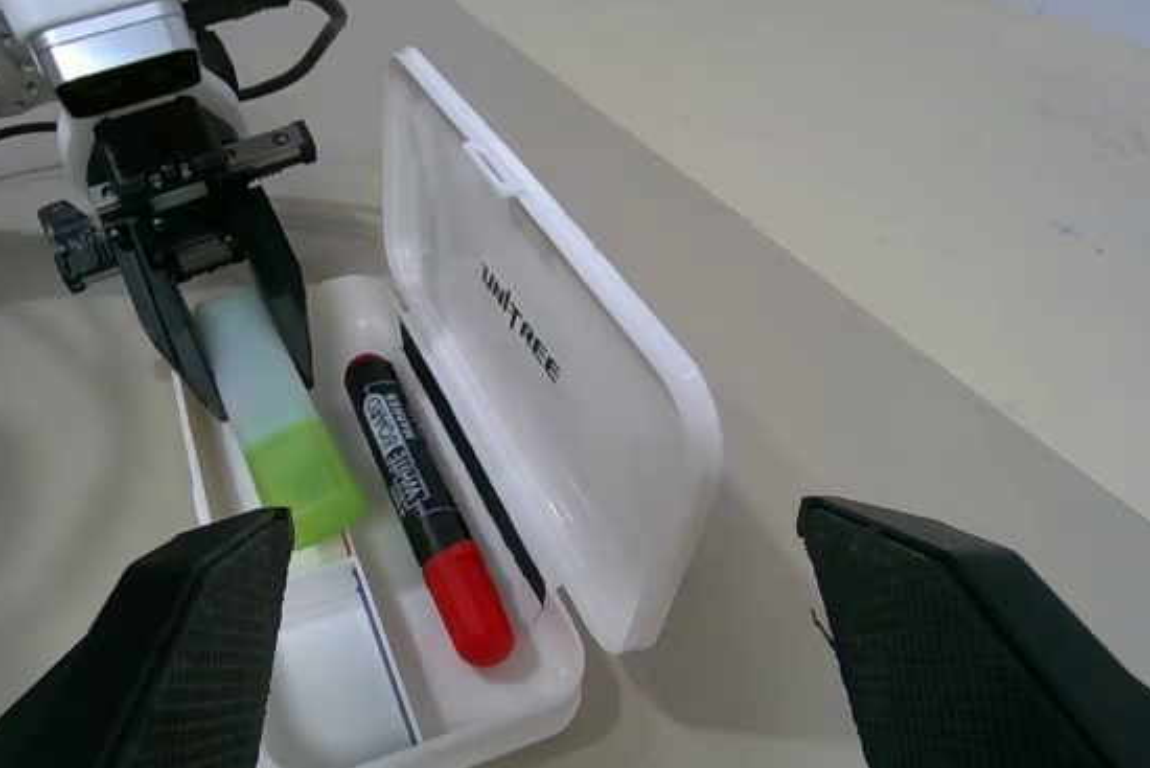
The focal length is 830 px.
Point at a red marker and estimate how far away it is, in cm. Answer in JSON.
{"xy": [450, 559], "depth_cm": 22.3}
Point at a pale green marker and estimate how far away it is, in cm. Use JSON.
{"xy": [295, 465], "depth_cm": 24.0}
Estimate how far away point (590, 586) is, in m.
0.201
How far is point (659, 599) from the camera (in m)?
0.171
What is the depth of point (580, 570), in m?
0.207
